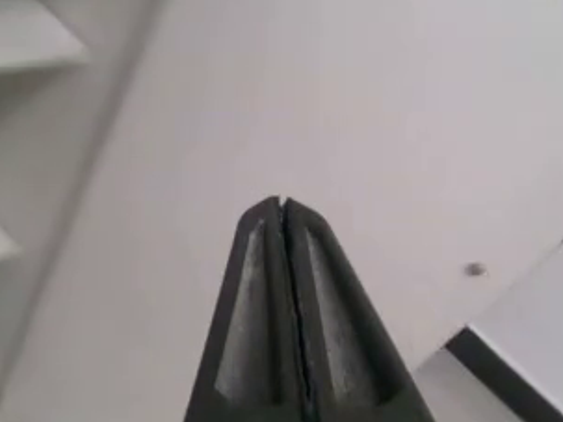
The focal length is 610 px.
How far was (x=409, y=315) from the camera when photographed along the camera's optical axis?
0.968 ft

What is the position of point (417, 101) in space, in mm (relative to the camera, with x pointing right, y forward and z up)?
(59, 275, 48)

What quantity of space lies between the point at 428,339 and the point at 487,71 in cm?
12.5

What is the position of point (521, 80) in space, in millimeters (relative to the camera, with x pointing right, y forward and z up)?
(97, 257, 53)

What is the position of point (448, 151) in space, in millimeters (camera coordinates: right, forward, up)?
(72, 274, 26)

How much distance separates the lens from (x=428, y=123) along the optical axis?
0.275 m

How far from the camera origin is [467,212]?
0.276m

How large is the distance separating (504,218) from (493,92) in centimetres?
5.4

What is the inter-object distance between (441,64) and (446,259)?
0.086 meters

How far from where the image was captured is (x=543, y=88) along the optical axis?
256 mm

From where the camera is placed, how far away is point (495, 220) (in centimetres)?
27.2

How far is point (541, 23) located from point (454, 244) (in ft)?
0.319

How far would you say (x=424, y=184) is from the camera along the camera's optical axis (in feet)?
0.923

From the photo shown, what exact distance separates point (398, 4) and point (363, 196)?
0.282 feet

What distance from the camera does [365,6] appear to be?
276 mm

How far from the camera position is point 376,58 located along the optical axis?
0.913 feet

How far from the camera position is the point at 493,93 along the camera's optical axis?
263 mm
